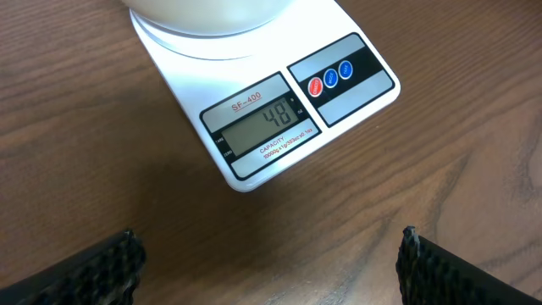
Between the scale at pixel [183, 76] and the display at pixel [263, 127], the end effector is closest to the display.
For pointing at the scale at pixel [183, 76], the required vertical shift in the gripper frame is up.
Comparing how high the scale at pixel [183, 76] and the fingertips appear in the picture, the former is higher.
